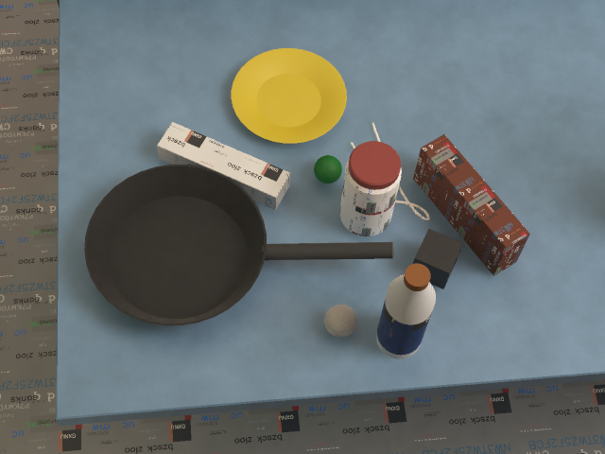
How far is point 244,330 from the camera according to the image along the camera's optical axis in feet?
4.59

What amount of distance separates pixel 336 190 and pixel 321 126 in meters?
0.10

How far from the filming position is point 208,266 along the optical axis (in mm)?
1438

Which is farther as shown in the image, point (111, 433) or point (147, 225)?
point (111, 433)

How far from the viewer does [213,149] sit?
1.49 meters

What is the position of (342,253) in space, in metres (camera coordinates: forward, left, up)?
(1.392, -0.052, -0.035)

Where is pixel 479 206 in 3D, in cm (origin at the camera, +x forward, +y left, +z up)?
(140.5, -23.4, 2.7)

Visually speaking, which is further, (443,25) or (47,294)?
(47,294)

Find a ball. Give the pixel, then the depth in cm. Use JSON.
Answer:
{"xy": [340, 321], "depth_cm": 136.7}

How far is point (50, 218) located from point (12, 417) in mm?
431

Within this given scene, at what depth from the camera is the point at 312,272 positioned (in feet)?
4.74

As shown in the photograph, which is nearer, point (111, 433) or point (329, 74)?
point (329, 74)

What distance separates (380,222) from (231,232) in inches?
8.08

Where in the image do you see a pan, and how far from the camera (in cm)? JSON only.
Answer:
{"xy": [188, 245], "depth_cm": 145.2}

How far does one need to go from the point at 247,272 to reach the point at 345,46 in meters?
0.42

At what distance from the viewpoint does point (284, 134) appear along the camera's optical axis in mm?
1532

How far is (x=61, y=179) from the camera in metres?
1.50

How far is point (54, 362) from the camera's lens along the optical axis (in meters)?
2.08

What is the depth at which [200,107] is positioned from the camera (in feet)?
5.13
